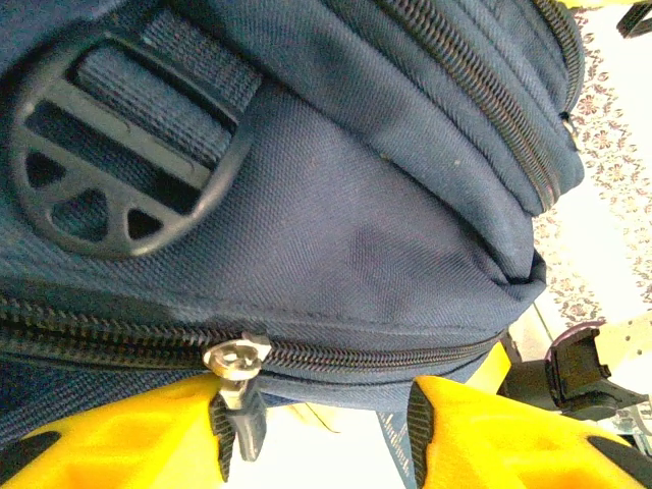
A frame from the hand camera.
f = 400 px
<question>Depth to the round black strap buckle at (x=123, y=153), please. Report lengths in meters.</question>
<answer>I'd say 0.068 meters.</answer>
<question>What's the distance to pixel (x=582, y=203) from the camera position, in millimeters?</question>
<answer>Close to 672 millimeters.</answer>
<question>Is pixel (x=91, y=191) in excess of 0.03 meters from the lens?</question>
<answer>Yes</answer>
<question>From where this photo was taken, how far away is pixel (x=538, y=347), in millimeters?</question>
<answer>The camera is 741 millimeters from pixel (x=538, y=347).</answer>
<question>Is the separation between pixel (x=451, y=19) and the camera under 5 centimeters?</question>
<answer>No</answer>
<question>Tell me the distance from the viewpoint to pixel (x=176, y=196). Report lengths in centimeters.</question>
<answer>7.3 centimeters or so.</answer>
